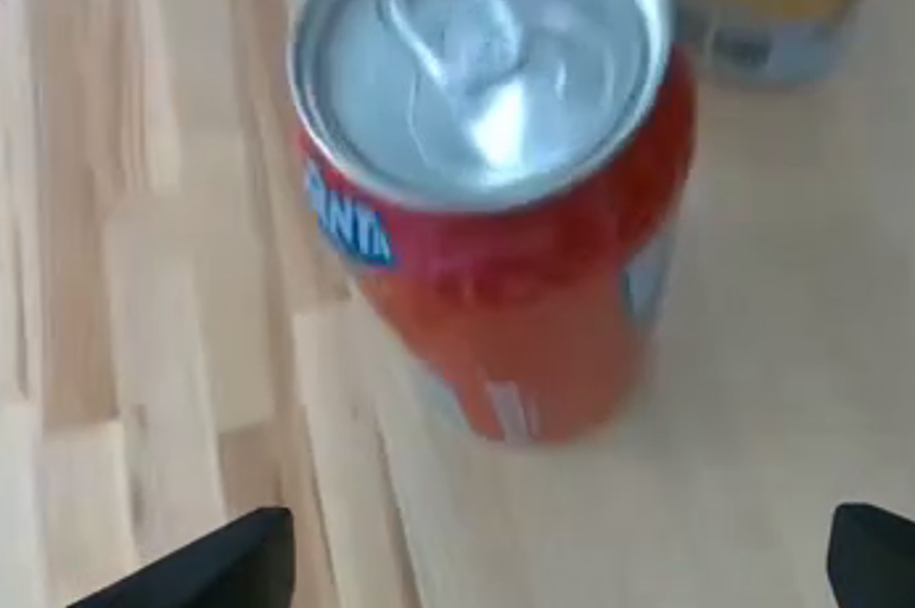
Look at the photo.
1. In image terms, is the red can at (x=490, y=70) left of the end effector? Write 1 for yes and 0 for no.
1
2. Would moving the gripper 7cm in its pointing direction leave it still before the red can at (x=490, y=70)? Write 1 for yes and 0 for no.
0
3. Using the camera on the wrist, should the hand be nudged up or down to point right at the red can at (x=490, y=70)?
Up.
